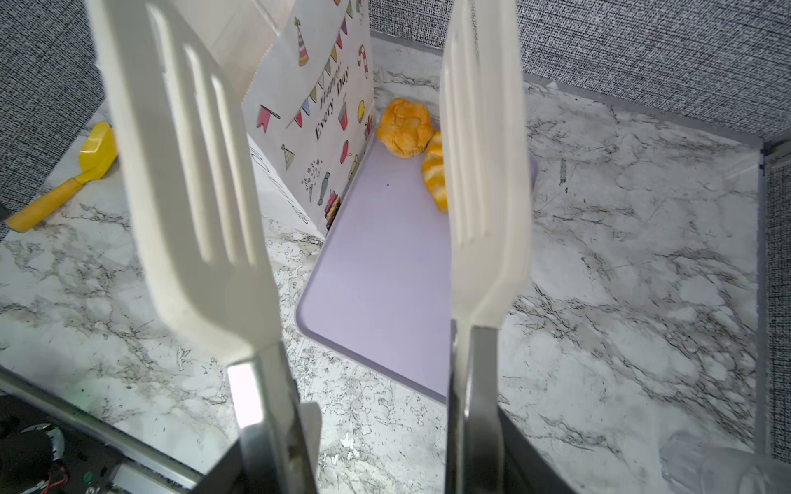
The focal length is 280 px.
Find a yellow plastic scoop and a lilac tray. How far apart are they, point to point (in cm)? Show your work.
Yellow plastic scoop: at (97, 153), depth ≈ 46.1 cm
Lilac tray: at (375, 302), depth ≈ 39.8 cm
Gap across the image ≈ 51.3 cm
Depth gap = 46.1 - 39.8 = 6.3 cm
Distance = √(gap across the image² + depth gap²) = √(51.3² + 6.3²) = 51.7 cm
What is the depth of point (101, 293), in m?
0.416
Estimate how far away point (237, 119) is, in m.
0.079
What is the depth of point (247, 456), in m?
0.056
